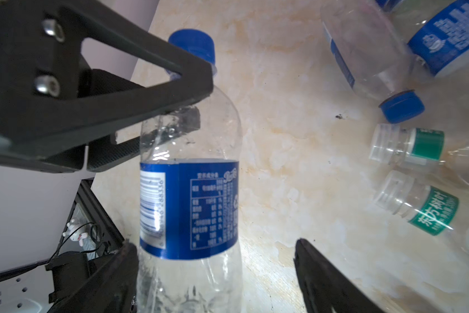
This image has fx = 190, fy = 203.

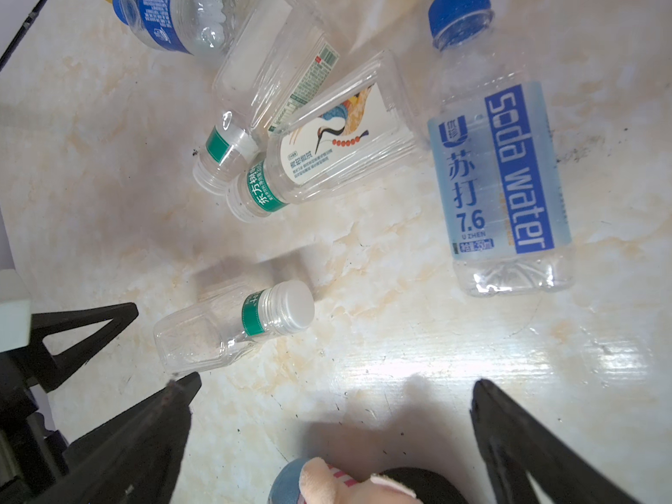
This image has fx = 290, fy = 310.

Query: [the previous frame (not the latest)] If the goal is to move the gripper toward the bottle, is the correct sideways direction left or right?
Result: right
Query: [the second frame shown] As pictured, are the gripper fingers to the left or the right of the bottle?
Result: left
